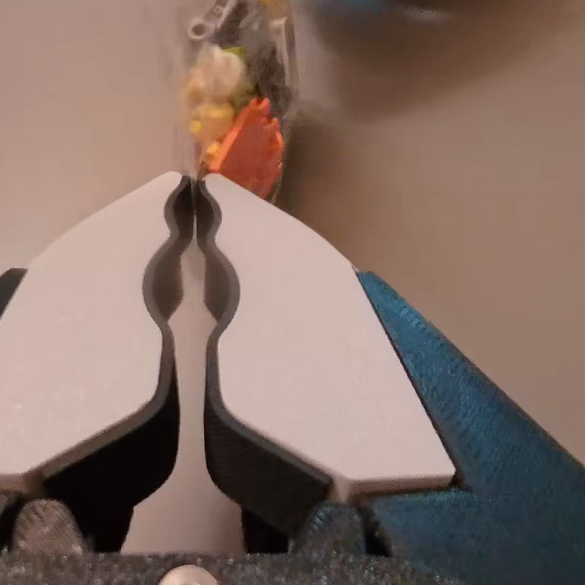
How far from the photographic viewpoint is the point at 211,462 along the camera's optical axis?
0.258 feet

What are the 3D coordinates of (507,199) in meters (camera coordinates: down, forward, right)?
(-0.039, 0.236, 0.082)

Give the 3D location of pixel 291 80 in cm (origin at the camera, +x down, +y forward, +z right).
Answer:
(-6.6, 16.7, -0.2)

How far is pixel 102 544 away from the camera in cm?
16.6

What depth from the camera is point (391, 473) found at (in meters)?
0.07

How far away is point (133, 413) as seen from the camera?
70 mm

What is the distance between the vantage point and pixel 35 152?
23.3 centimetres

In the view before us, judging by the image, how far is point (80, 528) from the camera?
0.235 ft

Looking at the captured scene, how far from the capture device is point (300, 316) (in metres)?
0.09

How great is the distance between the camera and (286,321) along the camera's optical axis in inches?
3.43

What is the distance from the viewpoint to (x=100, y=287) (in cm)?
8.7
